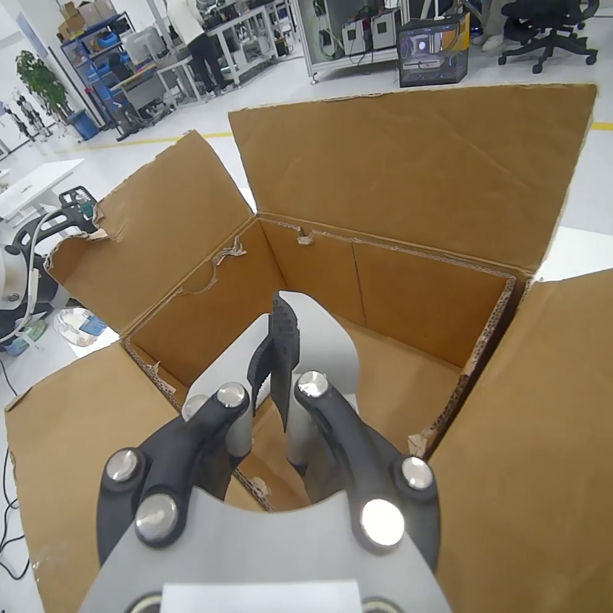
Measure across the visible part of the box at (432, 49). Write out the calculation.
Real span ≈ 52.8 cm
Edge pixels: (398, 53), (467, 47)
Span in pixels = √((467 - 398)² + (53 - 47)²) = 69 px
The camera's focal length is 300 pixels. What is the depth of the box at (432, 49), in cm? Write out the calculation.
Distance = focal length × real span / span in pixels = 300 × 52.8 / 69 = 229.6 cm
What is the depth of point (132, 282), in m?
0.319
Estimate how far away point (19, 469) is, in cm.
20.9
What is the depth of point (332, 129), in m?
0.240
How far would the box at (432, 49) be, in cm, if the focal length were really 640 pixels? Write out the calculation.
Distance = focal length × real span / span in pixels = 640 × 52.8 / 69 = 489.7 cm
